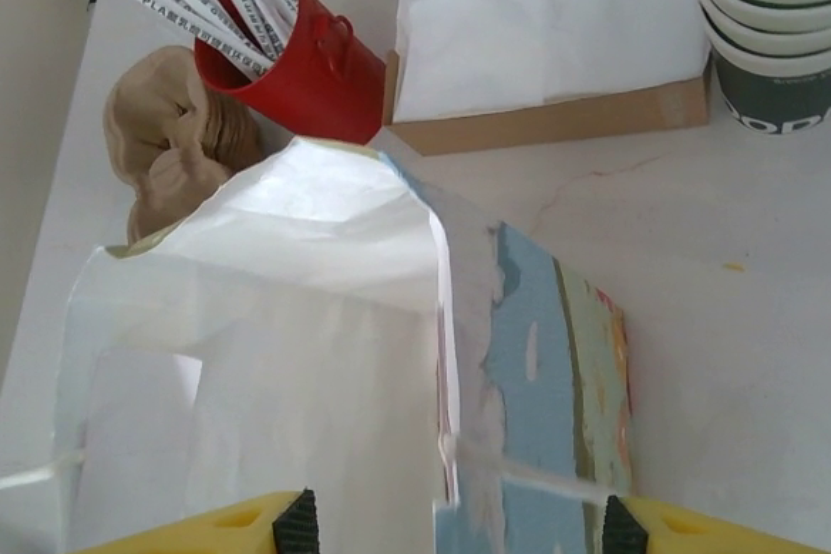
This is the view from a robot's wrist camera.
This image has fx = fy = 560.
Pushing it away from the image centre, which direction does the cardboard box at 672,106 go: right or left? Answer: right
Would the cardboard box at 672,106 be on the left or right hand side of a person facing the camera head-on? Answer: left
